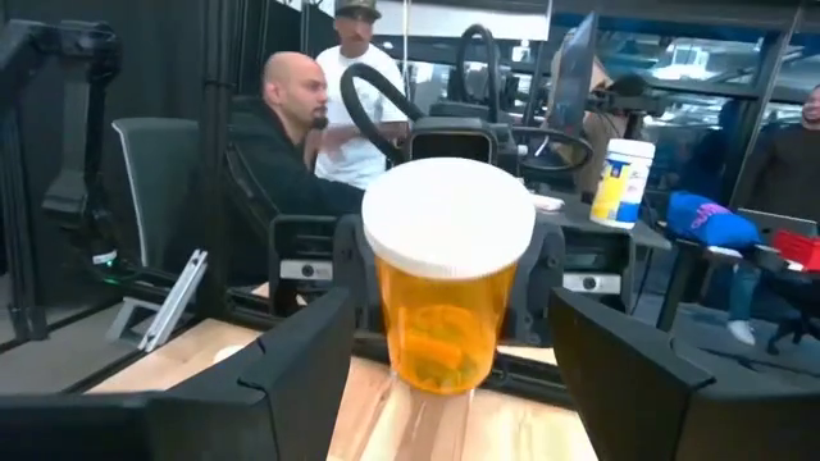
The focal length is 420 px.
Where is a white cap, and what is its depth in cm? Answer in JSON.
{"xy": [449, 209], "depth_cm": 11.2}
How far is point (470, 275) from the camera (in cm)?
10.1
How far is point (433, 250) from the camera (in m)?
0.102
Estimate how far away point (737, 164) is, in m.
2.970
